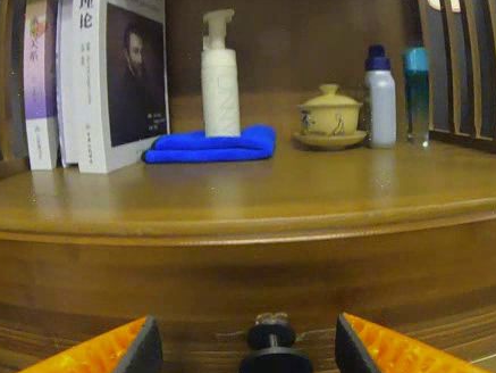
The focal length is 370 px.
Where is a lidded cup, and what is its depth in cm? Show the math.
Position in the image: (329, 116)
Edge pixels: (300, 117), (360, 117)
Apparent span = 360 - 300 = 60 px
Physical span ≈ 7.0 cm
Distance from the camera = focal length * physical span / apparent span = 370 * 7.0 / 60 = 43.2 cm
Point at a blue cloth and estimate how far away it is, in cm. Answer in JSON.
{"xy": [210, 144], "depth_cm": 37.9}
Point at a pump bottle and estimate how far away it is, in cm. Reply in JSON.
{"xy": [220, 76], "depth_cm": 41.8}
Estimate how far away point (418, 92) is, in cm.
43.7
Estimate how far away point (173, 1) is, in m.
0.491
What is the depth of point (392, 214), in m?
0.193
